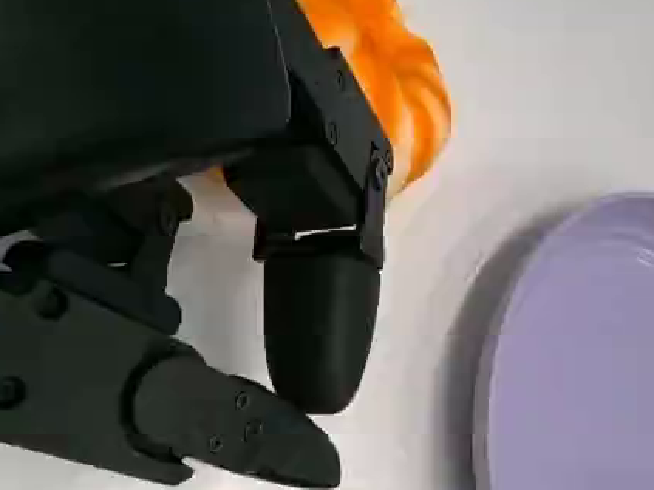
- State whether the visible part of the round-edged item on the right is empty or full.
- It looks empty.
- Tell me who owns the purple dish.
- The photo can't show who owns it, so I can't tell.
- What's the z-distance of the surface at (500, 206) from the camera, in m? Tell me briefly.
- Estimated at 0.254 m.
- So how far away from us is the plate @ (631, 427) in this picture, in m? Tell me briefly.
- Estimated at 0.263 m.
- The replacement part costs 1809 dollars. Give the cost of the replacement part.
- 1809 dollars
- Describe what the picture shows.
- A black robotic gripper hovers over a white surface, with a glossy orange object partly hidden behind it and a light purple dish at the right edge.
